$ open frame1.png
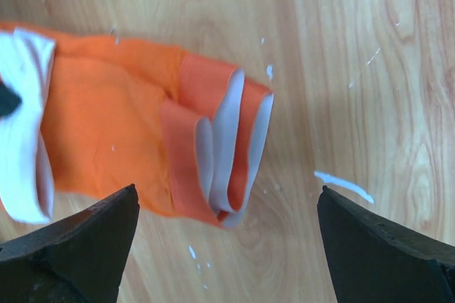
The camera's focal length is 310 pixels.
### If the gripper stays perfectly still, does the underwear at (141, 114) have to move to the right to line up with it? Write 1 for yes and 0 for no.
1

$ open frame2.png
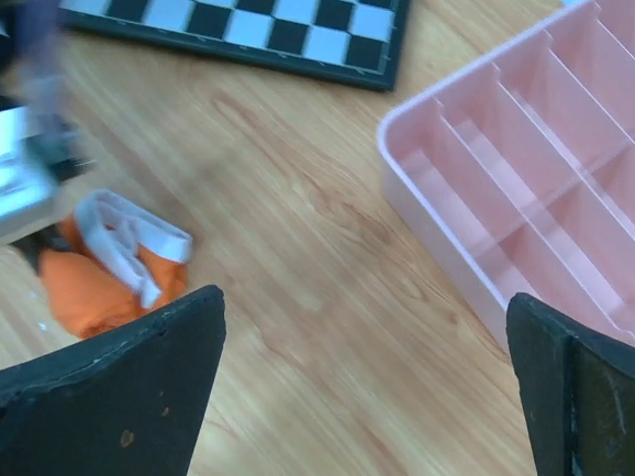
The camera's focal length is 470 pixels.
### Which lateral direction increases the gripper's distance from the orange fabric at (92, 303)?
right

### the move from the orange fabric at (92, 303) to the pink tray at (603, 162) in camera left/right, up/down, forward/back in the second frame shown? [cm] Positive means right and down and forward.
+38.3, -10.8, +7.3

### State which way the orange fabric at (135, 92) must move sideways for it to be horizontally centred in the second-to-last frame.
right

